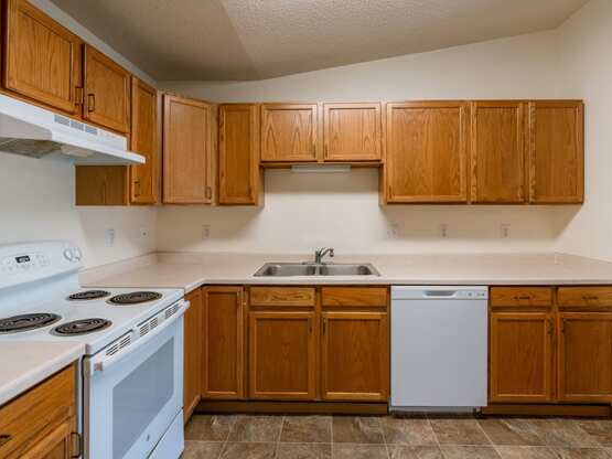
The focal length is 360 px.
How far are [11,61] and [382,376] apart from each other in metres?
2.34

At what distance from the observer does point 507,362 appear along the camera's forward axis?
7.20ft

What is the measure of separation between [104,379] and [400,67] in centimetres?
285

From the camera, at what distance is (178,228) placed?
306 centimetres

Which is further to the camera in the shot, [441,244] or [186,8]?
[441,244]

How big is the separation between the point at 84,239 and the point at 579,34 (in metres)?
3.64

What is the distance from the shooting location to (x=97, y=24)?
2.10 meters

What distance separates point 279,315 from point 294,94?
1776mm

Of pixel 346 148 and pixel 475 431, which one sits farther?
pixel 346 148

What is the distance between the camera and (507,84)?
111 inches

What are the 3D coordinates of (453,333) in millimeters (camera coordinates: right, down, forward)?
(930, 654, 2197)

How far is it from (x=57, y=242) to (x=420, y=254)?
2428 millimetres

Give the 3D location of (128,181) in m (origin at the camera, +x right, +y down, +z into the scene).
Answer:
(-1.00, -0.27, 2.07)

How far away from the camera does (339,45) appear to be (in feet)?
8.40

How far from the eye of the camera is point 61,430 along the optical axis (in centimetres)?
110

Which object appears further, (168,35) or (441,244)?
(441,244)

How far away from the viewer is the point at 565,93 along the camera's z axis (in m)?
2.72

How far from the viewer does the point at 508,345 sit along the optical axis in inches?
86.3

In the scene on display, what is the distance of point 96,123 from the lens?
1.77 metres

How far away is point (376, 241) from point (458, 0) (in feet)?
5.70

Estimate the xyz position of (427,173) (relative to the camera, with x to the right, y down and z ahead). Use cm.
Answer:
(90, -41, 258)
